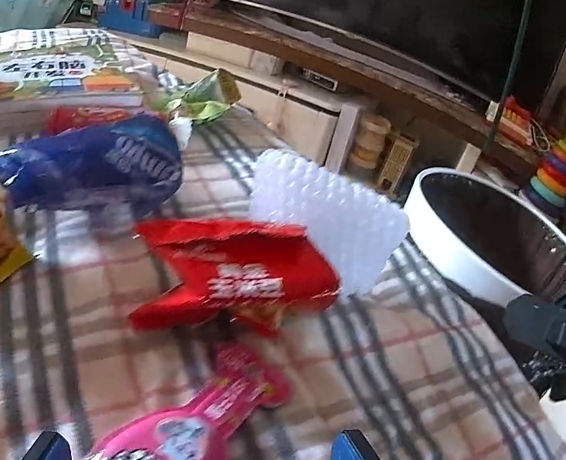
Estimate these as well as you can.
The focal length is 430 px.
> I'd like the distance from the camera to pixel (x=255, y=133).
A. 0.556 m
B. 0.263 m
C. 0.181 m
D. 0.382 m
D
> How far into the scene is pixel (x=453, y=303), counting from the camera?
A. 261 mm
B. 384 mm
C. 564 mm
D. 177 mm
A
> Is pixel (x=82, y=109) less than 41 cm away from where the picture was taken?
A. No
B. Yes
B
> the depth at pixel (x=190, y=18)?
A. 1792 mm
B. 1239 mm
B
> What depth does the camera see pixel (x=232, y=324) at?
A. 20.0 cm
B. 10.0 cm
A
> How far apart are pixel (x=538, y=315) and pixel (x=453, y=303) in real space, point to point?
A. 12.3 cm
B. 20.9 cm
A
